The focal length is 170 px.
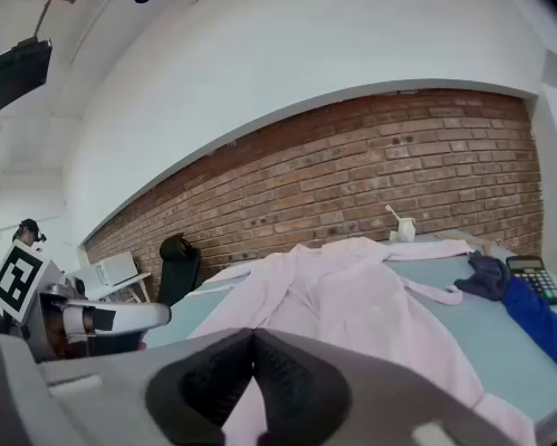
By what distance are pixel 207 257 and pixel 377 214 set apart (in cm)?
103.7

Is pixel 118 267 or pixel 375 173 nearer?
pixel 375 173

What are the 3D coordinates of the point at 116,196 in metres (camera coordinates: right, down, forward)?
(-1.418, -0.290, 1.108)

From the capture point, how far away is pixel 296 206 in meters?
0.859

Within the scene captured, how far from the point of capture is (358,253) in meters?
0.629

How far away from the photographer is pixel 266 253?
3.064 ft

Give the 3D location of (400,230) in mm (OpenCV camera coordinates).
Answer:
(527, 21, 665)

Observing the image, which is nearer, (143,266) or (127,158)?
(127,158)

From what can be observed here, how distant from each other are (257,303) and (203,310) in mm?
190

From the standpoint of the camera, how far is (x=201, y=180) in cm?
99.2

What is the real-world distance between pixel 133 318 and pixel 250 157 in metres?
0.901

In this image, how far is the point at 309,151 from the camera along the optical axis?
80.6cm

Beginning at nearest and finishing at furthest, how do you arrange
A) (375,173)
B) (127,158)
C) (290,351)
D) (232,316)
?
(290,351) < (232,316) < (375,173) < (127,158)

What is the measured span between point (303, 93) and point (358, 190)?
0.490 metres

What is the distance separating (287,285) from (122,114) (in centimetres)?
179.0

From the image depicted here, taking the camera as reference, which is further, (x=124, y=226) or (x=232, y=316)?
(x=124, y=226)

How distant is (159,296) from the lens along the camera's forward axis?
94.2 cm

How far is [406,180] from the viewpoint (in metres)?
0.702

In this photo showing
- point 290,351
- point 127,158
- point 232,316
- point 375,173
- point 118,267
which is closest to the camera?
point 290,351

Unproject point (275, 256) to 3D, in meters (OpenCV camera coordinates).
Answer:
(-0.015, 0.168, 0.835)

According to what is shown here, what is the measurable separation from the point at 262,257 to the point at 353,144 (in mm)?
740

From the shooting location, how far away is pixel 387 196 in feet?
2.412

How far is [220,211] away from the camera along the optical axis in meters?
0.982
